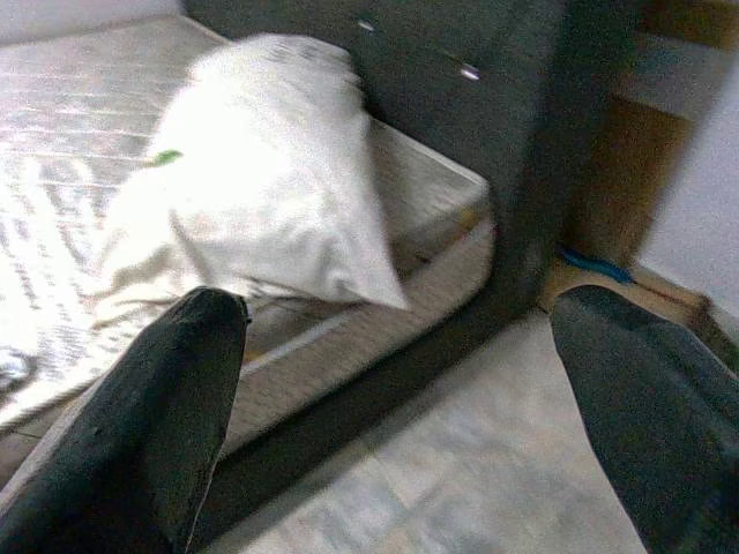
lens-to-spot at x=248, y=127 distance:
579 millimetres
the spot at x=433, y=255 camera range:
710 millimetres
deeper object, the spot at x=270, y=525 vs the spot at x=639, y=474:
the spot at x=270, y=525
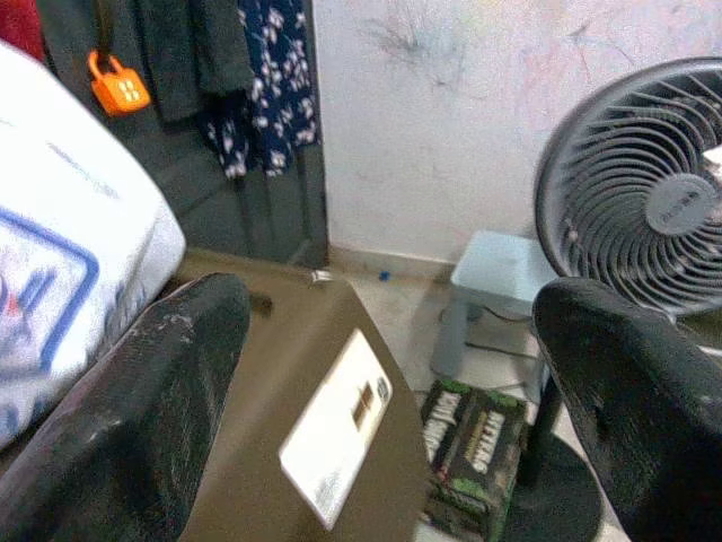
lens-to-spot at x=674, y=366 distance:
62 millimetres
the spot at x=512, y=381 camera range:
1098 millimetres
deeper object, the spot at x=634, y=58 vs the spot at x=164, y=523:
the spot at x=634, y=58
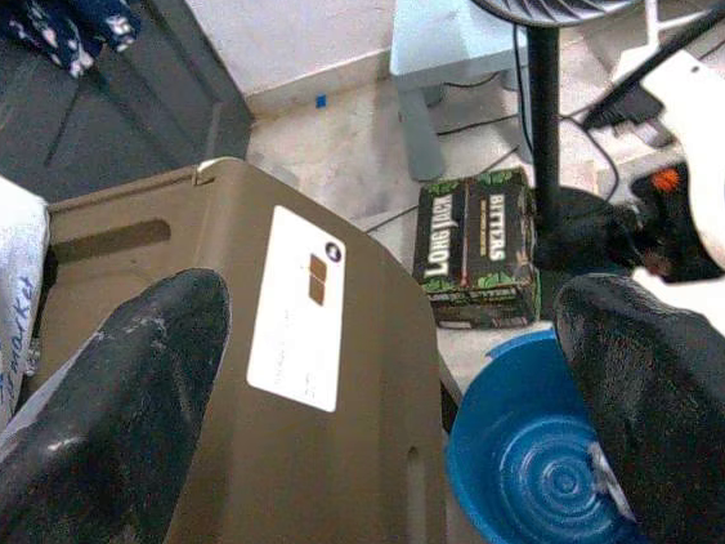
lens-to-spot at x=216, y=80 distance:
1237 millimetres
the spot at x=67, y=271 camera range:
294 millimetres
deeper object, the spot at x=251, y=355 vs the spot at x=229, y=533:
the spot at x=251, y=355
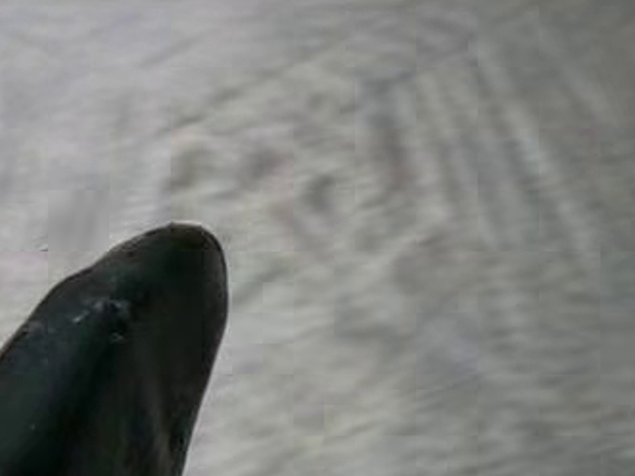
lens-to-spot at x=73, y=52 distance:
720 millimetres
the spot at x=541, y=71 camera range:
673 millimetres
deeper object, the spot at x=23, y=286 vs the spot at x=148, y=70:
the spot at x=148, y=70
